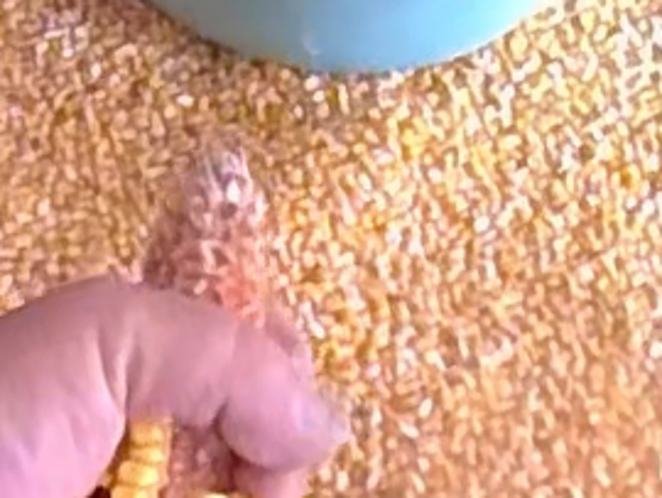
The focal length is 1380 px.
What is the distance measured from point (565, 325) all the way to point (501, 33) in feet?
0.774

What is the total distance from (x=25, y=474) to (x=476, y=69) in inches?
28.62

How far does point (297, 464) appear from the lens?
290mm

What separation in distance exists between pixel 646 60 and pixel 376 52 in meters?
0.214

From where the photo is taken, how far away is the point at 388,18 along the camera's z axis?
2.851 ft

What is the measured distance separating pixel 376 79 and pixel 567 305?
0.681 ft

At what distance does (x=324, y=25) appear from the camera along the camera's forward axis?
2.840ft

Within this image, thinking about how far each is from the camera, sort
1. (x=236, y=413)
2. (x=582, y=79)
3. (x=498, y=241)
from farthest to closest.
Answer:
(x=582, y=79) > (x=498, y=241) > (x=236, y=413)

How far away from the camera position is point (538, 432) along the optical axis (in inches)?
30.12

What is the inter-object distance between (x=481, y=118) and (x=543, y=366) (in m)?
0.202

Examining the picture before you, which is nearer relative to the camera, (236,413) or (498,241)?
(236,413)

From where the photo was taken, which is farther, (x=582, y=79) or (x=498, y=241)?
(x=582, y=79)

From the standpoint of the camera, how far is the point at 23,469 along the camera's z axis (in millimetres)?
269

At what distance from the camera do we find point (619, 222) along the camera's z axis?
0.888 metres

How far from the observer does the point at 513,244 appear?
2.848ft

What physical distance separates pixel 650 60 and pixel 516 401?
0.334m

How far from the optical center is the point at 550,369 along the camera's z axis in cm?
80.1

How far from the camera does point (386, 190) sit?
33.68 inches

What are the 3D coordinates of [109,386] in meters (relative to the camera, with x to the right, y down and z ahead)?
(-0.044, 0.027, 0.275)

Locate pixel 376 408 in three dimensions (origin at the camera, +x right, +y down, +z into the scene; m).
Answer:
(0.025, 0.087, 0.762)

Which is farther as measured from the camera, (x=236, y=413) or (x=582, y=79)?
(x=582, y=79)

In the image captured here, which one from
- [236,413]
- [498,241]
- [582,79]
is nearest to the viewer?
[236,413]

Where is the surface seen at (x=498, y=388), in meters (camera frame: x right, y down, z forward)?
(0.094, 0.078, 0.782)
